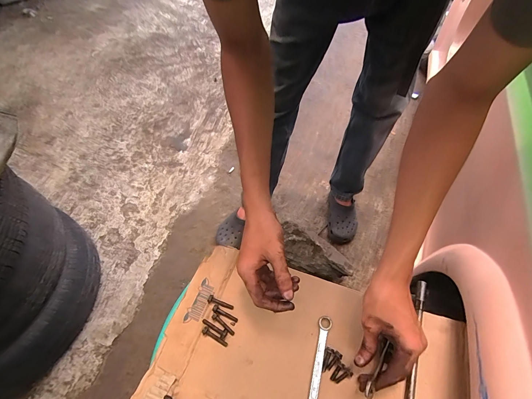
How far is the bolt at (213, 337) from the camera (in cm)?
40.5
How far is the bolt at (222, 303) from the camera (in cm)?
43.1
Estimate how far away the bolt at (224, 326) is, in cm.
41.6
